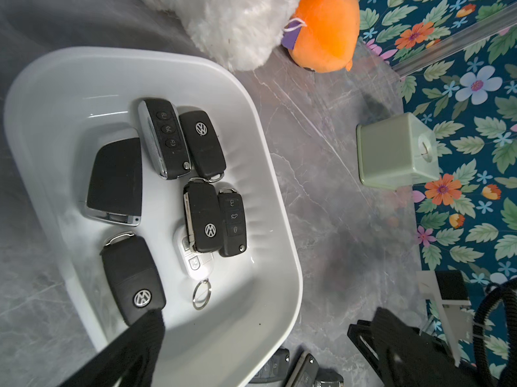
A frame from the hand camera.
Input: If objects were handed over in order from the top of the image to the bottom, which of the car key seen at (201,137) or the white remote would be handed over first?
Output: the car key
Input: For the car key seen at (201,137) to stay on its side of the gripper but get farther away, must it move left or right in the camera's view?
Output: left
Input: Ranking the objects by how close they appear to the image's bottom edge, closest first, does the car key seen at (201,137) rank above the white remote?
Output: no
